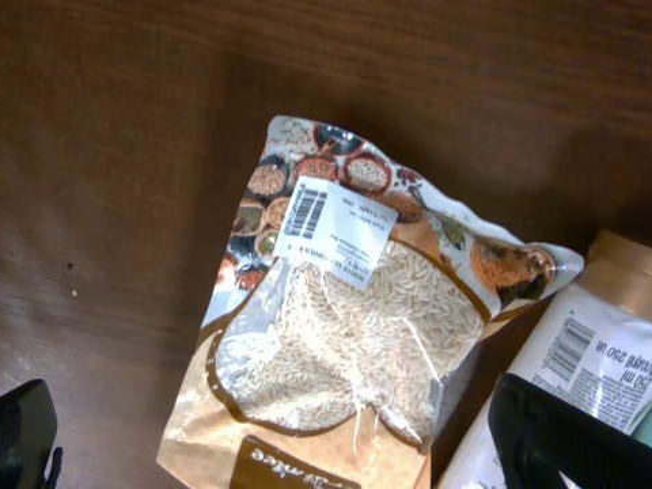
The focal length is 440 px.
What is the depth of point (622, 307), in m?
0.171
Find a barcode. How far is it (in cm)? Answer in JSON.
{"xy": [568, 348], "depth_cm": 18.6}
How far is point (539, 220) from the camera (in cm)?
20.7
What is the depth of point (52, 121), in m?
0.221
